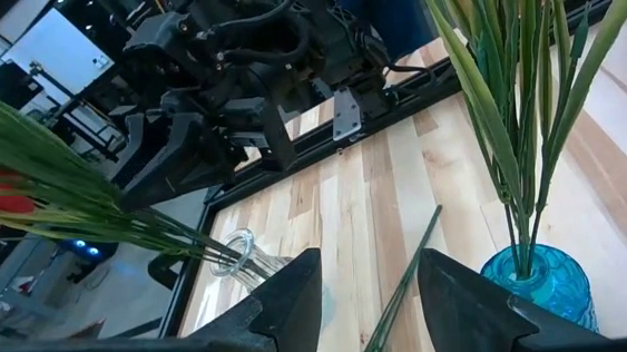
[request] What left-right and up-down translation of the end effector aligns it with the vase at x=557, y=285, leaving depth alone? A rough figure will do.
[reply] 11 centimeters right, 6 centimeters down
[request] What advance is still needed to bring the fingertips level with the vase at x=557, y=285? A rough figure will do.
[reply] Approx. 8 centimeters
